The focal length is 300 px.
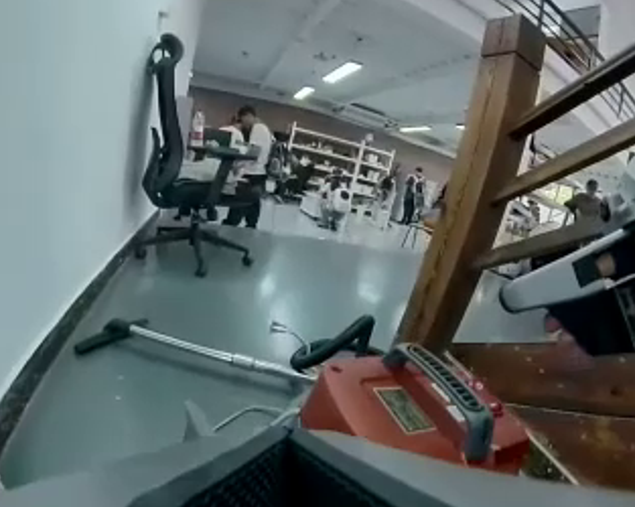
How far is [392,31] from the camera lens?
3.325 meters

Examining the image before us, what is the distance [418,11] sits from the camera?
8.034 ft

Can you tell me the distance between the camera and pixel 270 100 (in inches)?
205.10

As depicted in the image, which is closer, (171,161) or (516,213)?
(171,161)

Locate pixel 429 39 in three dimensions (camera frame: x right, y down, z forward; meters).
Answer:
(1.376, -2.587, 3.282)

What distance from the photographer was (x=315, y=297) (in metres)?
1.608

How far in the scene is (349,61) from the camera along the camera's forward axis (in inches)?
157.85

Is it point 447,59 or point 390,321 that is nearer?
point 390,321

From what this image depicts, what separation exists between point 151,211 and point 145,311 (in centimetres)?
122.8

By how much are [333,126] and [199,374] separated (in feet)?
17.370

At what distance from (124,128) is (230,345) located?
1.029 meters

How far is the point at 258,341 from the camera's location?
1.063 metres

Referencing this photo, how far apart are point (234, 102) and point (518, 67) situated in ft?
17.640

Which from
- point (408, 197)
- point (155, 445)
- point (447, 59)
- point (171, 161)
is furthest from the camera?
point (408, 197)

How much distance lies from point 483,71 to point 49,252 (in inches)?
55.06

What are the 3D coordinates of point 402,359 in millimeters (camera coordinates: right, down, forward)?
(94, 114, 316)

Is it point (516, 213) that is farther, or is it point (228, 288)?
point (516, 213)

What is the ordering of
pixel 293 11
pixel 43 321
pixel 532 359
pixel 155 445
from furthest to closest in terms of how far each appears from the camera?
pixel 293 11 → pixel 532 359 → pixel 43 321 → pixel 155 445

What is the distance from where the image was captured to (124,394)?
630mm

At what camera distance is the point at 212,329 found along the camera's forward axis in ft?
3.440

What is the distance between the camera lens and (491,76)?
864 mm

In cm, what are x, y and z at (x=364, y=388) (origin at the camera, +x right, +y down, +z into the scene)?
(4.7, 13.1, 28.0)

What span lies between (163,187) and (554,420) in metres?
1.718
